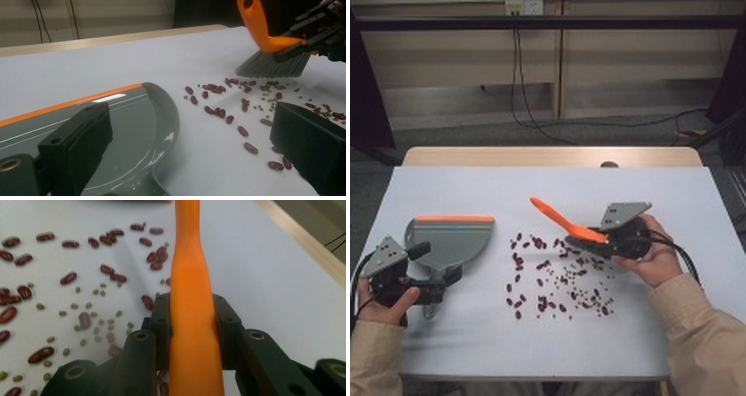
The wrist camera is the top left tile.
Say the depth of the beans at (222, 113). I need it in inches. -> Estimated at 9.4 in.
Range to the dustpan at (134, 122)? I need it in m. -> I'd estimate 0.210 m.
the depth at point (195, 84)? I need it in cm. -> It's about 29.6 cm away.
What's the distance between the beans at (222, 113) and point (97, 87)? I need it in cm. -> Around 18.1 cm, point to point.
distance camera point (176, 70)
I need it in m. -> It's about 0.327 m away.
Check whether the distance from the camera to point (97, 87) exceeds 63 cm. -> no
